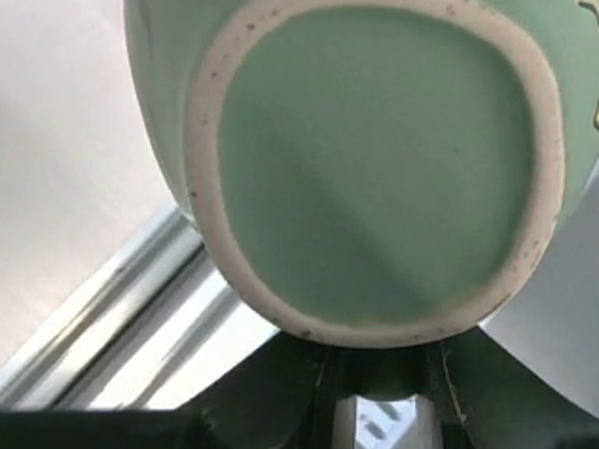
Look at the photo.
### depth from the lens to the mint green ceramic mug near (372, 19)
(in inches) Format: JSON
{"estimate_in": 2.8}

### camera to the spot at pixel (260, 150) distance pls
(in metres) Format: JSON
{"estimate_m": 0.080}

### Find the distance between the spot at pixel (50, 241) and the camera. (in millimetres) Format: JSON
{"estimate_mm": 276}

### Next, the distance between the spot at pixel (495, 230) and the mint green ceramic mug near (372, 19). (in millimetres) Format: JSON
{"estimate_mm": 28}

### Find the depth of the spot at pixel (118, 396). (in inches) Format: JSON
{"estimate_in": 11.5}

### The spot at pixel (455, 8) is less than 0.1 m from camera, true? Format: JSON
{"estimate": true}

